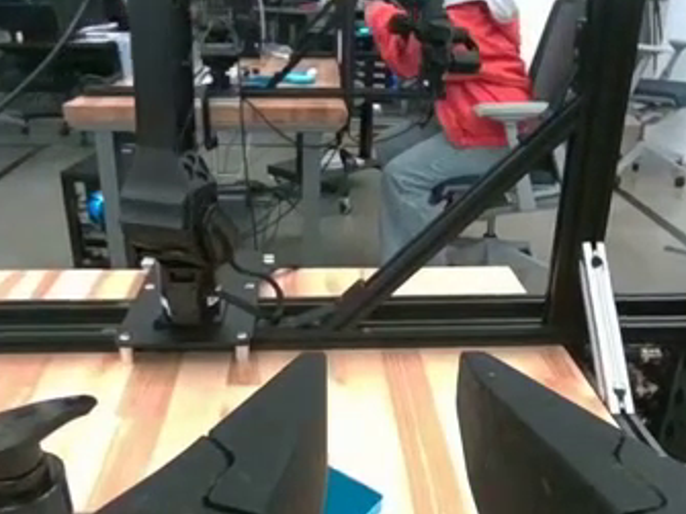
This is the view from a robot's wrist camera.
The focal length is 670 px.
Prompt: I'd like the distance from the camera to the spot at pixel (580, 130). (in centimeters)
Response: Roughly 57.2 cm from the viewpoint.

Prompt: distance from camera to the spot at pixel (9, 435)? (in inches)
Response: Its depth is about 8.5 in.

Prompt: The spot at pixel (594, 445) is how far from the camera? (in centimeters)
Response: Roughly 7.2 cm.

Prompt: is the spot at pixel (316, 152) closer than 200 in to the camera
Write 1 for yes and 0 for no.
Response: 1

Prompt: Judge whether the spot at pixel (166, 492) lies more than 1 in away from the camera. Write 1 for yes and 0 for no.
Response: 1

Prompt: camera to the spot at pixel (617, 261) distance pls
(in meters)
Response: Close to 3.063 m.

